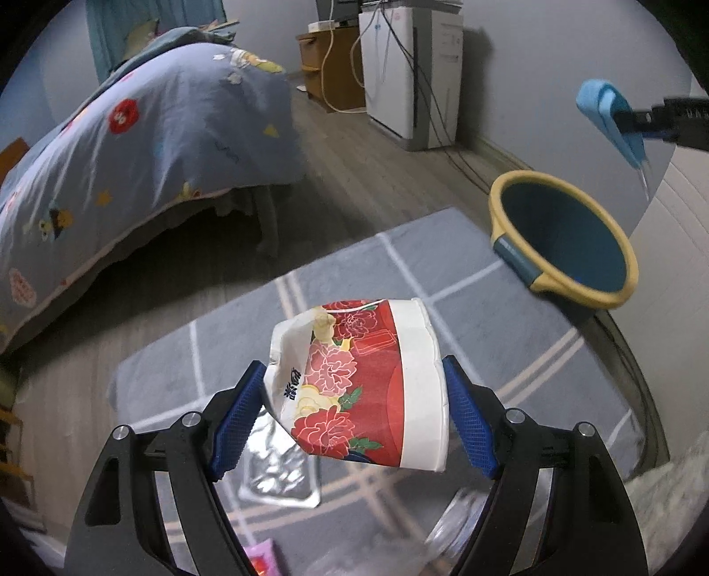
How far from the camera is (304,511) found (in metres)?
0.168

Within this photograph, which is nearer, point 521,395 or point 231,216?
point 521,395

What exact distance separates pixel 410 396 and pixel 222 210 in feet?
1.935

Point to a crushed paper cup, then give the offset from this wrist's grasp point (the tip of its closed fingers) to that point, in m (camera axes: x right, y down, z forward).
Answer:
(364,386), offset (0.004, 0.005, -0.020)

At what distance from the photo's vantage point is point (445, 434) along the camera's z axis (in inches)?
3.50

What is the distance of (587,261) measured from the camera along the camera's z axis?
0.357 m

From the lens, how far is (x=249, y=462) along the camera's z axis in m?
0.190

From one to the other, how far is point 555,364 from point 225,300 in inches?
24.63

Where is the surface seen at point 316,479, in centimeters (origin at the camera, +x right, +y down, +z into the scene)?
(-3.2, 15.3, 18.4)

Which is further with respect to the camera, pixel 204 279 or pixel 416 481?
pixel 204 279

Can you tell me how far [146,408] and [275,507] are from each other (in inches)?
7.05

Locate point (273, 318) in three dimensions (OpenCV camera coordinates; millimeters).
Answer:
(-85, 27, 276)

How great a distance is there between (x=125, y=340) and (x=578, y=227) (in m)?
1.059

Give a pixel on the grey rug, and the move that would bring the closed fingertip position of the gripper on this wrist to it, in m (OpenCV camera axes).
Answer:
(426, 266), offset (0.079, -0.064, 0.166)

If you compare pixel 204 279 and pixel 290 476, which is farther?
pixel 204 279

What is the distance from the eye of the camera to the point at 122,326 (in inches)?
21.91

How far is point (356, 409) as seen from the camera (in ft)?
0.335

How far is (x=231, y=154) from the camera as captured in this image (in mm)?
432

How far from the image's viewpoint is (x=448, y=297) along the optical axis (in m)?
0.273
